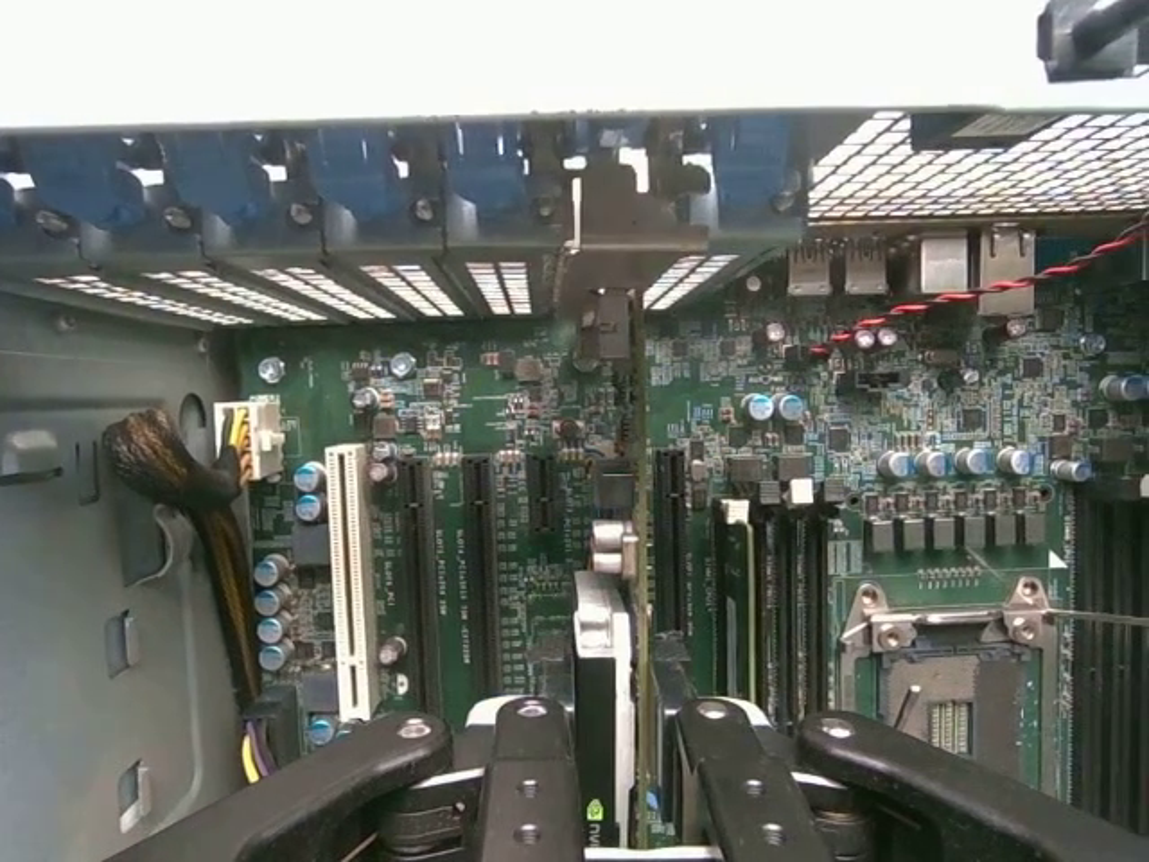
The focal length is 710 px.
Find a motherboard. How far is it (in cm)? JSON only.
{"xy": [855, 507], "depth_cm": 23.4}
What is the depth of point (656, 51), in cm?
7.7
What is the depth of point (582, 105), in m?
0.077
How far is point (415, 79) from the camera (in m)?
0.076
